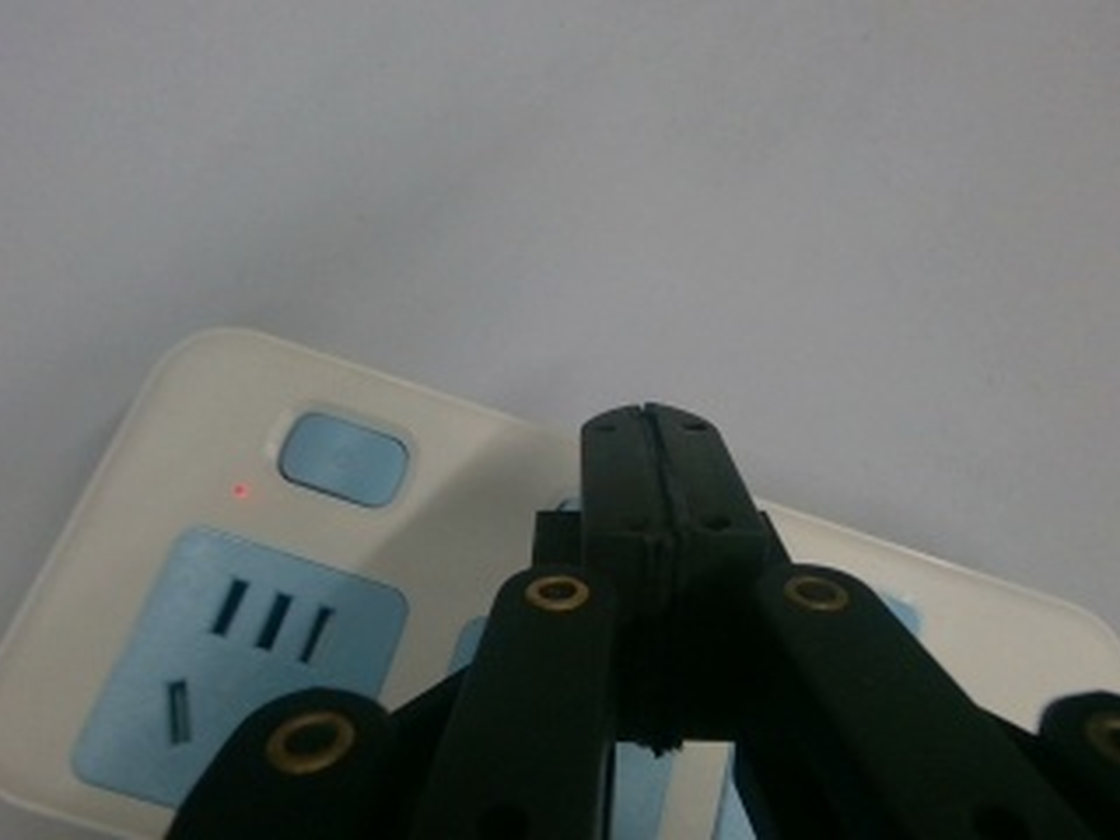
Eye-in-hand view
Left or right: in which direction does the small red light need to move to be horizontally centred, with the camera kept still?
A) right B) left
A
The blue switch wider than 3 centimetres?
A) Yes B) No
B
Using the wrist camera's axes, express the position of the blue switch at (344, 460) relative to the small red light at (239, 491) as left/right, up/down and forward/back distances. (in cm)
1.4 centimetres to the right, 0.4 centimetres up, 0.5 centimetres forward
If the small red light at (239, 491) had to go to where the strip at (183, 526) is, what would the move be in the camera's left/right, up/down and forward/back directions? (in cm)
0.7 centimetres to the left, 0.5 centimetres down, 0.3 centimetres back
